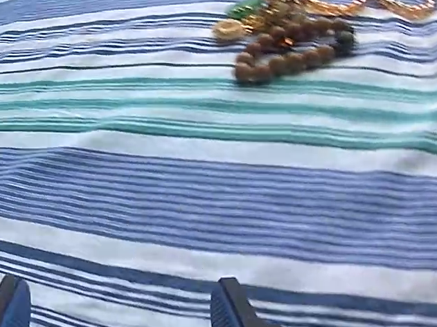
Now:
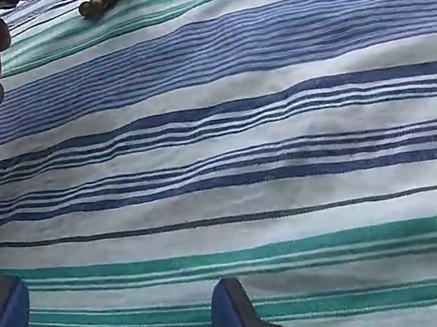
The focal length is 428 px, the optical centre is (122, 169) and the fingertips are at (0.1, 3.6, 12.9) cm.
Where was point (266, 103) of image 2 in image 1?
out of view
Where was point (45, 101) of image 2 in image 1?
[189, 201]
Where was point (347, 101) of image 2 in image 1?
out of view
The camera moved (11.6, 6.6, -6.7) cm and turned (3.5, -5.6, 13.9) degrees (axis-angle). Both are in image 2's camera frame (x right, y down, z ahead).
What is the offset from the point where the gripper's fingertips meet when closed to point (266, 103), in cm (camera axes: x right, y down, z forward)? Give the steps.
Same point in image 1: out of view, so can't triangulate
Estimated depth ≈ 19.0 cm
Right of the camera ≈ 6.7 cm
Down from the camera ≈ -3.1 cm
From the fingertips = (right, down, depth) - fingertips = (6.7, -3.1, 19.0) - (0.1, 3.6, 12.9) = (6.6, -6.7, 6.1) cm
Between the fingers? no
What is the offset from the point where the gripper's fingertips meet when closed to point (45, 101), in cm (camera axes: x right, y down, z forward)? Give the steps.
Same point in image 1: (189, 201)
Lens distortion: small
Without the rotation = (189, 201) rotated by (-3.5, 5.6, -13.9) degrees = (242, 205)
Shift in x = 242 - 45 = 197 px
Pixels from centre = 242 - 122 = 120 px
Depth = (focal length * move right - pixels from centre * move ahead) / shift = (428 * 11.6 - 120 * (-6.7)) / 197 = (4964.8 - (-804)) / 197 = 5768.8 / 197 = 29.3 cm
Right of the camera ≈ -5.4 cm
Down from the camera ≈ -4.7 cm
From the fingertips = (right, down, depth) - fingertips = (-5.4, -4.7, 29.3) - (0.1, 3.6, 12.9) = (-5.5, -8.3, 16.4) cm
Between the fingers? no
